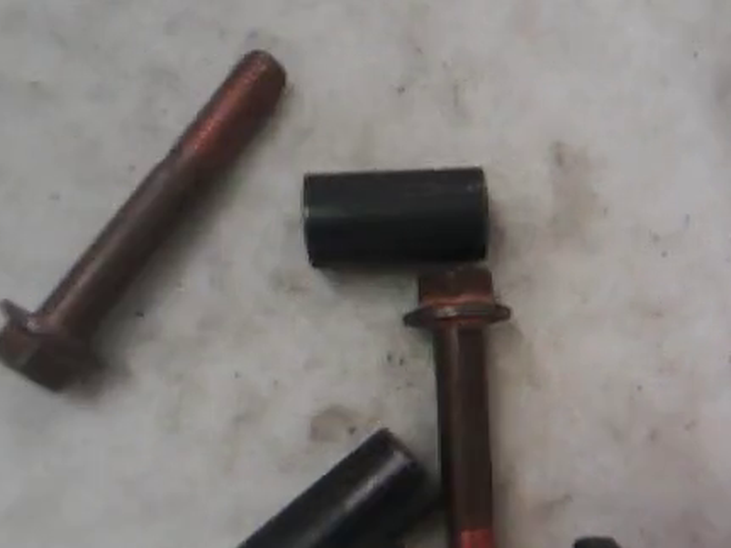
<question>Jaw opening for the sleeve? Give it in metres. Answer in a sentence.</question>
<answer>That'd be about 0.017 m.</answer>
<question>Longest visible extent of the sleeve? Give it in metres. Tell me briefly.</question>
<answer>0.033 m.</answer>
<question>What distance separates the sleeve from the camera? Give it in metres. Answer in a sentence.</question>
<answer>The sleeve sits about 0.152 m away.</answer>
